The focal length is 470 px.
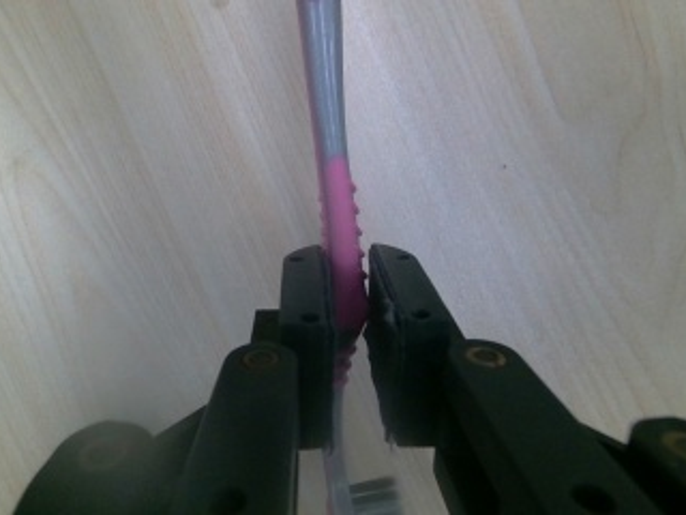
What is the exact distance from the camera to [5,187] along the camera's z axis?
0.463ft

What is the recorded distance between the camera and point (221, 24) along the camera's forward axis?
0.460 feet

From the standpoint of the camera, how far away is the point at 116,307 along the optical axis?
0.481 feet

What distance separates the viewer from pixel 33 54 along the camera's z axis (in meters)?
0.138

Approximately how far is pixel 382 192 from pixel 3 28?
0.130 meters

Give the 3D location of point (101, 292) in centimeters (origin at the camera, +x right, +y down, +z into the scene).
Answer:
(-7.9, 1.2, 14.6)

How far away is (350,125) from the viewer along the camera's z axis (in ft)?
0.475

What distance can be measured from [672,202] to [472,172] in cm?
6.2

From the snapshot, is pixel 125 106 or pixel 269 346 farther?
pixel 125 106

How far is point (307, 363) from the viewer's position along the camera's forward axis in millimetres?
76

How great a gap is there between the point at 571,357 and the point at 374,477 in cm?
7.5

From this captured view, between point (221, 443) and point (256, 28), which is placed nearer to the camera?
point (221, 443)

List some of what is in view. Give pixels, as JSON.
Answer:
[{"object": "toothbrush", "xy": [337, 202]}]

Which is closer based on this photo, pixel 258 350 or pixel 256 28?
pixel 258 350

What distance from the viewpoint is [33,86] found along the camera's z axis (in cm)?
13.9

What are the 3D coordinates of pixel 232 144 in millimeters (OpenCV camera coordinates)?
(-35, -35, 144)

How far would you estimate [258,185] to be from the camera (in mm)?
145

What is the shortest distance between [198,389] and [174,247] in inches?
1.87
